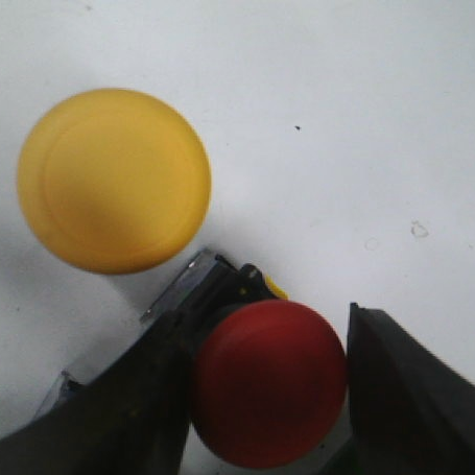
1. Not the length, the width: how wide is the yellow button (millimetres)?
37
